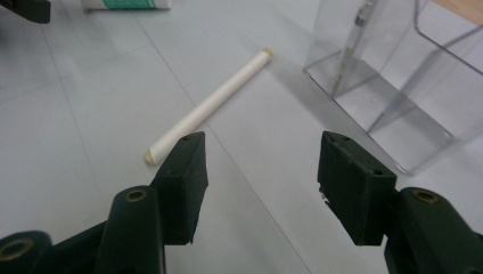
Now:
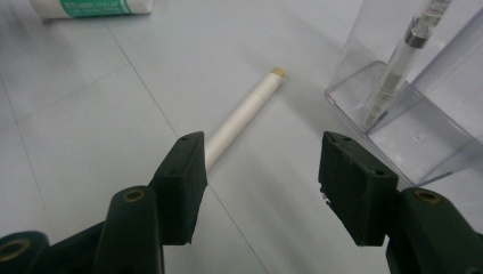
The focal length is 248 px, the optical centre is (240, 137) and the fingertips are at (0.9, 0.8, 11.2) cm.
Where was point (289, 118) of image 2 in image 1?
[275, 85]
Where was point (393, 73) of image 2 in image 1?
[348, 47]
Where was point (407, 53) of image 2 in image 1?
[356, 31]
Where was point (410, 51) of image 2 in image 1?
[358, 30]
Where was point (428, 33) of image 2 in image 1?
[368, 16]
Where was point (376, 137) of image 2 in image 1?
[340, 100]
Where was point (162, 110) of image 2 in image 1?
[176, 76]
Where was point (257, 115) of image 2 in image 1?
[249, 81]
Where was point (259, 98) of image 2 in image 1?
[251, 68]
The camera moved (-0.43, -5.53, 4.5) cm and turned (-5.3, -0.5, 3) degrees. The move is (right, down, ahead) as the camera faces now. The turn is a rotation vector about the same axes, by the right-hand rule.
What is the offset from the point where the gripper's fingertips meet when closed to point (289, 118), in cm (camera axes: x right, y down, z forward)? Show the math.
Match in image 1: (275, 85)
Lens distortion: small
Without the rotation = (275, 85) rotated by (5.3, 0.5, -3) degrees = (275, 59)
Parallax in y = 59 - 118 = -59 px
Pixels from centre = 59 - 137 = -78 px
Depth = (focal length × move down - pixels from centre × move ahead) / parallax = (248 × (-5.53) - (-78) × 4.5) / (-59) = (-1371.44 - (-351)) / (-59) = -1020.44 / (-59) = 17.3 cm
Right of the camera = (x - centre x) × depth / focal length = (289 - 240) × 17.3 / 248 = 3.4 cm
Down from the camera = (y - centre y) × depth / focal length = (118 - 137) × 17.3 / 248 = -1.3 cm
Offset = (right, down, depth) - fingertips = (3.4, -1.3, 17.3) - (0.9, 0.8, 11.2) = (2.5, -2.1, 6.1) cm
Would the fingertips close on that exact spot? no
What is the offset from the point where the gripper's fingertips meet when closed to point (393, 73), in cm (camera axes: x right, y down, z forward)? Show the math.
Match in image 1: (348, 47)
Lens distortion: small
Without the rotation = (348, 47) rotated by (5.3, 0.5, -3) degrees = (349, 14)
Parallax in y = 14 - 73 = -59 px
Pixels from centre = 14 - 137 = -123 px
Depth = (focal length × move down - pixels from centre × move ahead) / parallax = (248 × (-5.53) - (-123) × 4.5) / (-59) = (-1371.44 - (-553.5)) / (-59) = -817.94 / (-59) = 13.9 cm
Right of the camera = (x - centre x) × depth / focal length = (393 - 240) × 13.9 / 248 = 8.6 cm
Down from the camera = (y - centre y) × depth / focal length = (73 - 137) × 13.9 / 248 = -3.6 cm
Offset = (right, down, depth) - fingertips = (8.6, -3.6, 13.9) - (0.9, 0.8, 11.2) = (7.7, -4.4, 2.7) cm
Would the fingertips close on that exact spot? no
